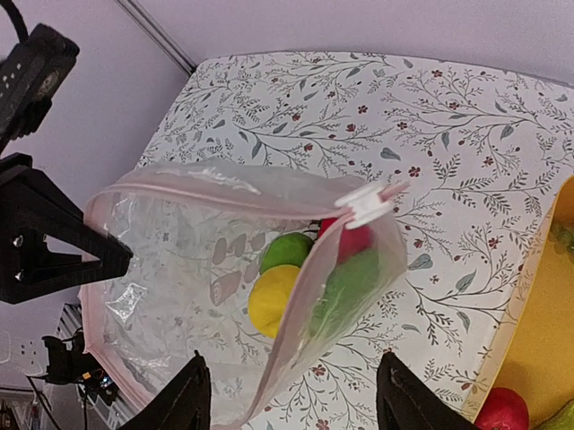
Express the yellow lemon's location in a fingertip-centered frame whose axes match the camera (x forward, y right, z down). Units: millimetres. (193, -17, 20)
